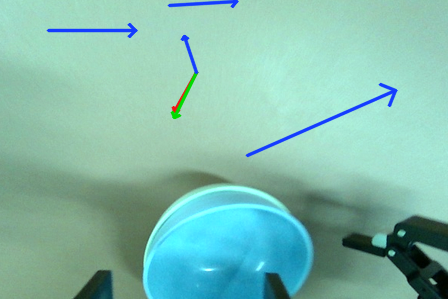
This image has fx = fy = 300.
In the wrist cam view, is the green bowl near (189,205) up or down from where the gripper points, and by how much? Up 4.1 cm.
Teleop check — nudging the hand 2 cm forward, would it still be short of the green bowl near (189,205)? Yes.
